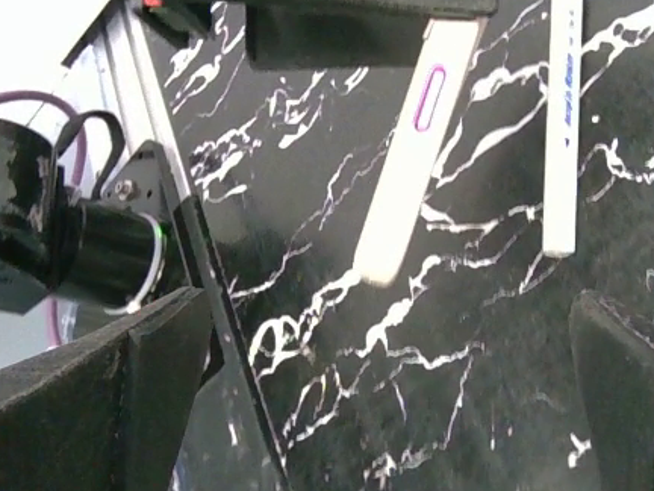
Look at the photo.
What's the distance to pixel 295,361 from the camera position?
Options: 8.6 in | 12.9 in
12.9 in
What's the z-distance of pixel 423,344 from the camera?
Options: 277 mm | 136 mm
277 mm
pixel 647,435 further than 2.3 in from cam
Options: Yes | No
Yes
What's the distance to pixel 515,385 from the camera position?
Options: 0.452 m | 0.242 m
0.242 m
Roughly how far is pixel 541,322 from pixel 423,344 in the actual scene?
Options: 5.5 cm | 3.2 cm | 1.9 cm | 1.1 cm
5.5 cm
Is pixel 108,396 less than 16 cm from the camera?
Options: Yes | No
Yes
